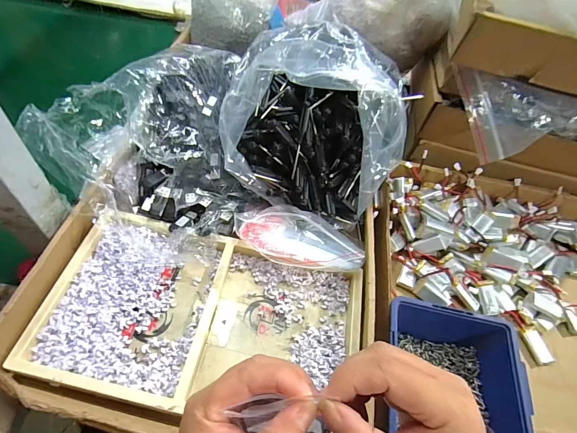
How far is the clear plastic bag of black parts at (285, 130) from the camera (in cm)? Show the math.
Edges: (329, 22), (331, 219)
Physical size ≈ 24.9 cm
Size in pixels = √((331 − 329)² + (219 − 22)²) = 197 px
Focal length ≈ 320 px
Distance from the camera = focal length × physical size / size in pixels = 320 × 24.9 / 197 = 40.4 cm
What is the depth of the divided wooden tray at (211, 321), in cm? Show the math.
Edges: (56, 277), (354, 353)
Physical size ≈ 32.7 cm
Size in pixels = √((354 − 56)² + (353 − 277)²) = 308 px
Distance from the camera = focal length × physical size / size in pixels = 320 × 32.7 / 308 = 34.0 cm
